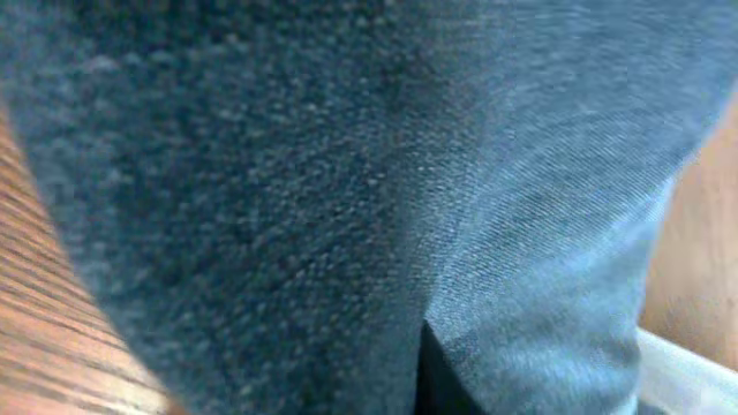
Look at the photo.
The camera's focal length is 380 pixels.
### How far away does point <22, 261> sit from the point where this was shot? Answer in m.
0.091

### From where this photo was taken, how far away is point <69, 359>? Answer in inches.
4.0

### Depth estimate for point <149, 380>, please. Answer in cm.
11.4

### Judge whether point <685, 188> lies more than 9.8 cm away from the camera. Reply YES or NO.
YES

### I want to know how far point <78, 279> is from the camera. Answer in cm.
9.7

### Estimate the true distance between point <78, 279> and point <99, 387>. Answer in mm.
36

